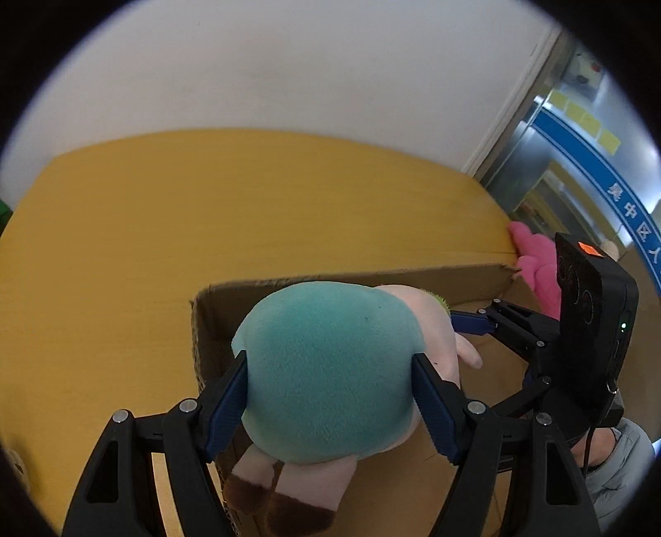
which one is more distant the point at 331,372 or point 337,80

point 337,80

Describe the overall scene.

A black gripper with blue pads is holding a plush toy with a teal body over an open cardboard box beside a yellow table. A second black gripper device reaches in from the right, with a person's hand and grey sleeve near it. A plain white wall and a glass area with a blue strip bearing white Chinese characters are in the background.

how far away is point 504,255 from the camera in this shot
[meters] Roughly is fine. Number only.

0.50

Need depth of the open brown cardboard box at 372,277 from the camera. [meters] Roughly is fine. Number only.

0.21

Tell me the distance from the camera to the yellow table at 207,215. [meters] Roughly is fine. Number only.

0.29

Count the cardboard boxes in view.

One

